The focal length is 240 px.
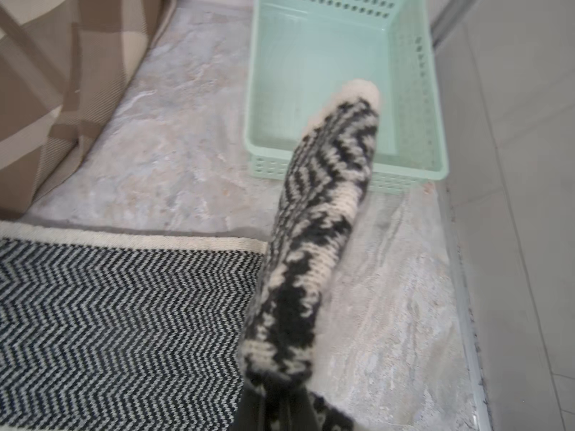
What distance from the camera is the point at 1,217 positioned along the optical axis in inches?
10.82

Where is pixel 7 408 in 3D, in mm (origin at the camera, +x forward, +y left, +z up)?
(227, 287, -184)

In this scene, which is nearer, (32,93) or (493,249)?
(32,93)

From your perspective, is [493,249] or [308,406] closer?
[308,406]

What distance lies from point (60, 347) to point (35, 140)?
24.6 centimetres

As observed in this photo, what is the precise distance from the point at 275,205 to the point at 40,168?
297 mm

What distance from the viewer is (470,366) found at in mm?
352

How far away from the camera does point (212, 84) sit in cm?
37.9

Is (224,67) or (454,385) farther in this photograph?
(224,67)

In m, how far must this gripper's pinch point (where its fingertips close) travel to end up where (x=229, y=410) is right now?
0.241

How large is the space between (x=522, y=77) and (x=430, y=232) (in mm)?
231

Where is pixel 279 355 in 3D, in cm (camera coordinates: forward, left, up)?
(6.8, 0.3, -3.7)

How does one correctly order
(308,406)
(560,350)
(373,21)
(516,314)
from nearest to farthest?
(308,406) → (560,350) → (516,314) → (373,21)

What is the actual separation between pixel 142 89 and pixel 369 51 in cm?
39.0

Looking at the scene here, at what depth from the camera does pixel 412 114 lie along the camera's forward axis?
0.368 m

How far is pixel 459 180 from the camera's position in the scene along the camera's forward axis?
0.440 metres

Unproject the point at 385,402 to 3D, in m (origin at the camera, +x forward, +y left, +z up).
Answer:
(0.306, -0.123, -0.221)

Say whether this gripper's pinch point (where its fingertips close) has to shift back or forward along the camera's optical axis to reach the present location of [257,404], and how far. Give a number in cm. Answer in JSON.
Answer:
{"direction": "back", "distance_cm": 2.8}

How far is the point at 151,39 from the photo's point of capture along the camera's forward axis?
371mm

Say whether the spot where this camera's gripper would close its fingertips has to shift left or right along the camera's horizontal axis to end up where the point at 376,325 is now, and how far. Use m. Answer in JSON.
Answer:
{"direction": "right", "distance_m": 0.124}

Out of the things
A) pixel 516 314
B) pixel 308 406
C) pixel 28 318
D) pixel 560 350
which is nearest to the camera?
pixel 308 406

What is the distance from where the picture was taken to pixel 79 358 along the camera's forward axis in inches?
9.86

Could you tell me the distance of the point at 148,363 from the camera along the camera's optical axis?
0.263 m

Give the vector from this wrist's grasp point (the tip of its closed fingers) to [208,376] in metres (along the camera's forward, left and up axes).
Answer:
(0.179, 0.089, -0.121)

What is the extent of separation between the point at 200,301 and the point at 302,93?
331mm

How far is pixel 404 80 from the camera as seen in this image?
1.291ft

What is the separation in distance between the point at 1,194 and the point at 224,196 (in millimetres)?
263
